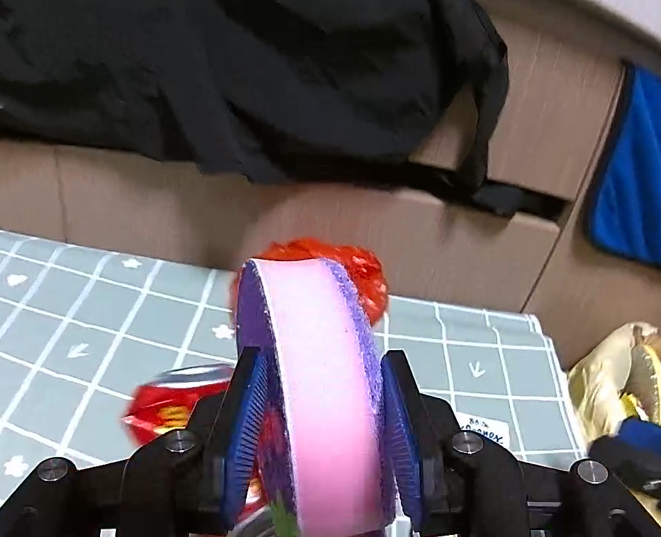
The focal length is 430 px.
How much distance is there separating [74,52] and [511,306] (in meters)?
0.42

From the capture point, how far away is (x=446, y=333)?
1.098 ft

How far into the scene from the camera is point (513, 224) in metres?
0.33

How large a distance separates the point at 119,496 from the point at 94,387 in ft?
0.65

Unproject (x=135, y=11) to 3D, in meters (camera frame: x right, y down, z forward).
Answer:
(-0.126, -0.165, 0.219)

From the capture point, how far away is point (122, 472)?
0.07m

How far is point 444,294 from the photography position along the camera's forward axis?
0.37 m

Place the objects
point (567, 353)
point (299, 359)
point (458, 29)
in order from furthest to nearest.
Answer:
point (567, 353), point (458, 29), point (299, 359)

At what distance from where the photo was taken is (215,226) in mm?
336

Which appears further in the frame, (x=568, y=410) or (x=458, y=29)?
(x=568, y=410)

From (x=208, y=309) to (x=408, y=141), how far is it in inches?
7.49

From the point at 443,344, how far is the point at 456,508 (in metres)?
0.27

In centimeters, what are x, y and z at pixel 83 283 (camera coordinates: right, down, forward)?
(-19.7, 1.4, 30.1)

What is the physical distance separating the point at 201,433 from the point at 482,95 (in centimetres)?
26.0

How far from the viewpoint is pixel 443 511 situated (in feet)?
0.21

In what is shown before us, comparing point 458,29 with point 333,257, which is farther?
point 333,257

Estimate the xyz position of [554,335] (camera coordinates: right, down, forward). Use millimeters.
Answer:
(235, 73, 403)

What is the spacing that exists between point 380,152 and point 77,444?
0.878 feet

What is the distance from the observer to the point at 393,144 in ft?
0.93

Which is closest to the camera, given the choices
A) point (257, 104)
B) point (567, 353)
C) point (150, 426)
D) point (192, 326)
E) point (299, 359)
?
point (299, 359)

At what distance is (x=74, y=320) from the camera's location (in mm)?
270

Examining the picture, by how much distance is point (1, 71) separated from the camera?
0.757 ft
